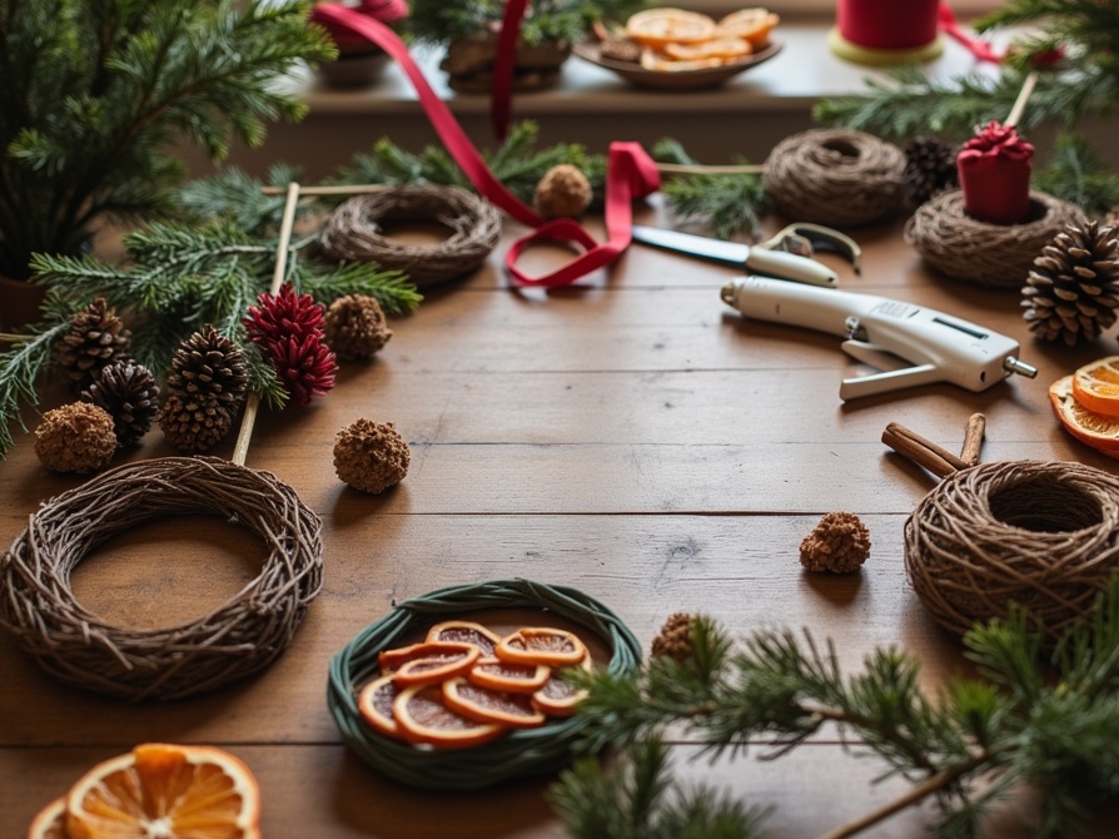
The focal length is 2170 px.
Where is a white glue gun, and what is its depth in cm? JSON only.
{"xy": [886, 336], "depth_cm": 127.7}
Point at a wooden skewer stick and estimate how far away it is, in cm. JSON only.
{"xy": [275, 289], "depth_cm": 132.7}
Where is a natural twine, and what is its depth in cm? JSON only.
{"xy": [1027, 540], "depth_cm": 103.5}
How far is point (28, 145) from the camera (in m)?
1.283
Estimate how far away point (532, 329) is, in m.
1.338
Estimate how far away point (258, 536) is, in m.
1.128
